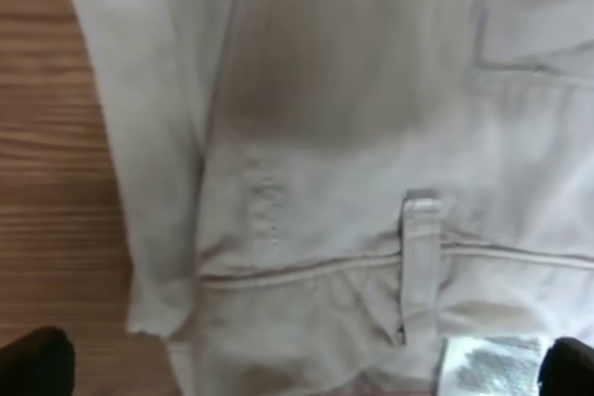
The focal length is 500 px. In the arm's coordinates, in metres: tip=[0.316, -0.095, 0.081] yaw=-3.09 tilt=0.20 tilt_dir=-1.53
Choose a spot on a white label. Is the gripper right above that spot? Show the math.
White label: pixel (489, 367)
Spot straight below the gripper: (307, 248)
Gap right in the image ~ 0.063 m
Gap up in the image ~ -0.048 m
Image right, in the arm's axes = (cos(yaw), sin(yaw)) = (cos(-3.09), sin(-3.09)) = (-0.999, -0.052)
Image up, in the arm's axes = (-sin(yaw), cos(yaw)) = (0.052, -0.999)
Move = gap right * image right + gap up * image up = 0.063 * (-0.999, -0.052) + (-0.048) * (0.052, -0.999) = (-0.065, 0.045) m
Goal = tip + move = (0.316, -0.095) + (-0.065, 0.045) = (0.251, -0.050) m
Distance to move = sqrt((-0.065)**2 + 0.045**2) = 0.079 m
Lined up (within 0.02 m)? 0.079 >= 0.02, so no
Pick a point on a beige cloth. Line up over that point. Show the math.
Beige cloth: pixel (517, 60)
Spot straight below the gripper: (307, 248)
Gap right in the image ~ 0.067 m
Gap up in the image ~ 0.055 m
Image right, in the arm's axes = (cos(yaw), sin(yaw)) = (cos(-3.09), sin(-3.09)) = (-0.999, -0.052)
Image up, in the arm's axes = (-sin(yaw), cos(yaw)) = (0.052, -0.999)
Move = gap right * image right + gap up * image up = 0.067 * (-0.999, -0.052) + 0.055 * (0.052, -0.999) = (-0.064, -0.058) m
Goal = tip + move = (0.316, -0.095) + (-0.064, -0.058) = (0.252, -0.153) m
Distance to move = sqrt((-0.064)**2 + (-0.058)**2) = 0.086 m
Lined up already (within 0.02 m)? 0.086 >= 0.02, so no
